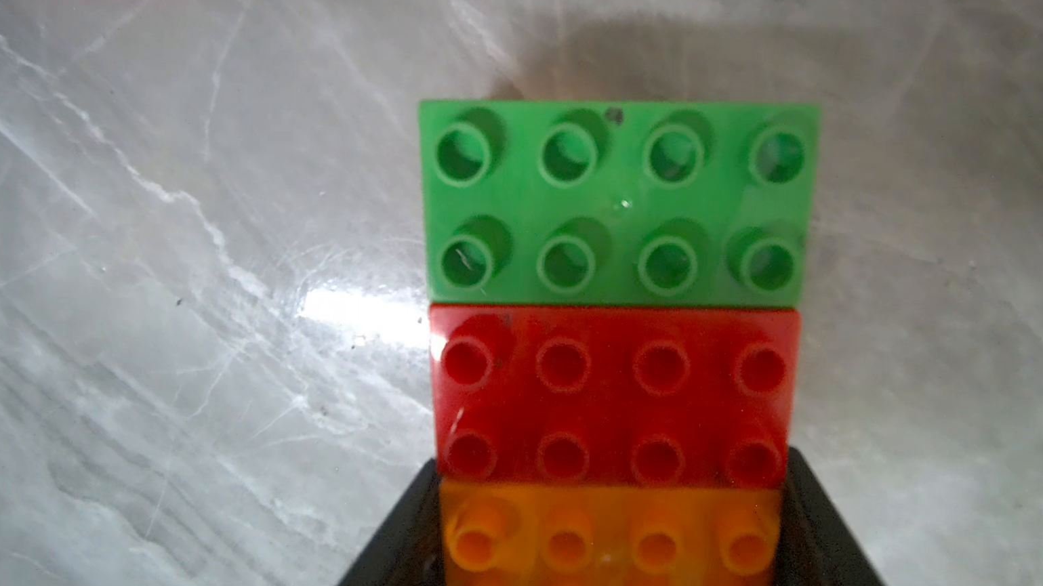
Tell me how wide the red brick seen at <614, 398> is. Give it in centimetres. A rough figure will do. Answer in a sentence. Measured across, the red brick seen at <614, 398> comes to 3 centimetres.
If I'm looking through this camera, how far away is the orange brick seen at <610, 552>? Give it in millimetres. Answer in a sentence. The orange brick seen at <610, 552> appears at a camera distance of 81 millimetres.
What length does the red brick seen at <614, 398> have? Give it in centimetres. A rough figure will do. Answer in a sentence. End to end, the red brick seen at <614, 398> spans about 6 centimetres.
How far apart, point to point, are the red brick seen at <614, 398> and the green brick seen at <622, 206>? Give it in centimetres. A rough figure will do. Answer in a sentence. The distance from the red brick seen at <614, 398> to the green brick seen at <622, 206> is 3 centimetres.
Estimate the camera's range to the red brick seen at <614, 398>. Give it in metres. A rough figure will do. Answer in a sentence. The depth of the red brick seen at <614, 398> is 0.08 metres.
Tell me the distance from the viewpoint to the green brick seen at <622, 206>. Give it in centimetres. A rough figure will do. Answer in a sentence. From where the picture was taken, the green brick seen at <622, 206> is about 7 centimetres away.
